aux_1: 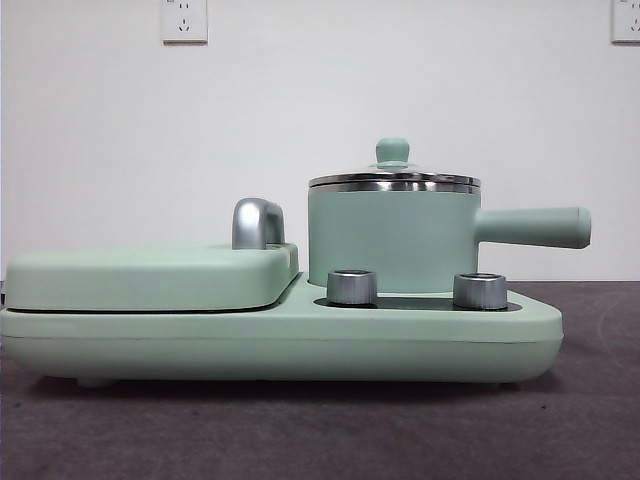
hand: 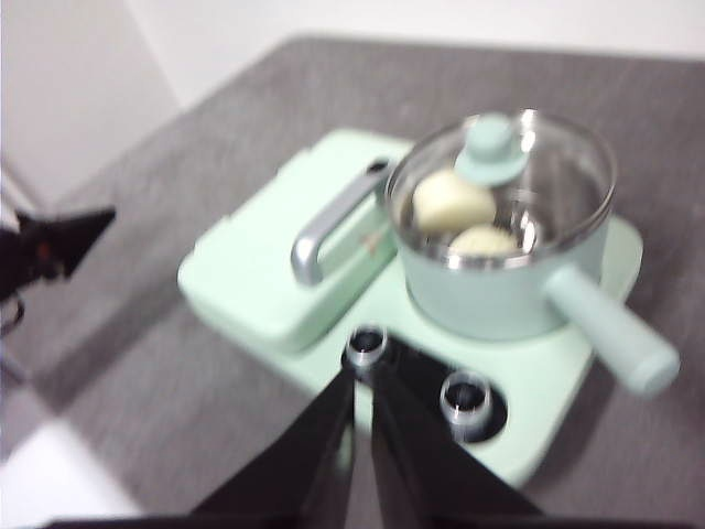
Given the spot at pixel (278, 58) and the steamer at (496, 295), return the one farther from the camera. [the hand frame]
the spot at pixel (278, 58)

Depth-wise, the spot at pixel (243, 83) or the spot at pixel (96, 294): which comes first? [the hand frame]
the spot at pixel (96, 294)

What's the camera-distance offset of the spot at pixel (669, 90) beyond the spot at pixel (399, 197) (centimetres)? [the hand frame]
about 22.4 centimeters

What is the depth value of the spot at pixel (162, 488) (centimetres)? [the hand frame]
about 41.4 centimeters

